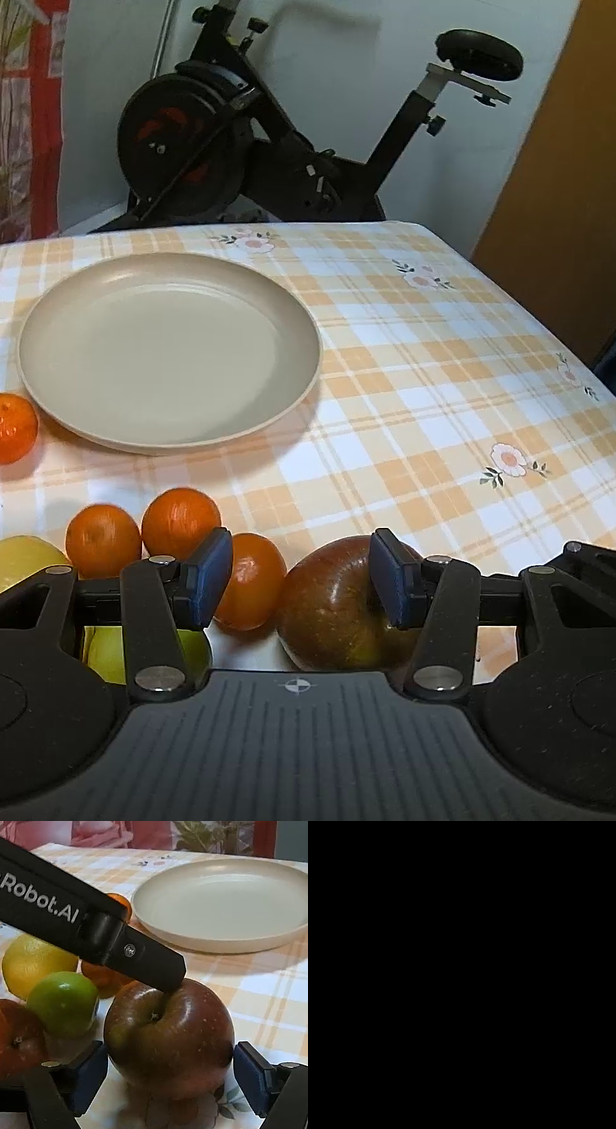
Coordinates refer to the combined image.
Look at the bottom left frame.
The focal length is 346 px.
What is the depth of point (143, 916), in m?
0.33
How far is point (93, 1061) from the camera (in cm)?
11.5
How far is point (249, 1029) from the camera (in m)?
0.22
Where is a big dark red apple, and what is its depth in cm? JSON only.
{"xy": [171, 1038], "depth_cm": 12.6}
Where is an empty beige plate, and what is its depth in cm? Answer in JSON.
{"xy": [233, 909], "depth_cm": 34.9}
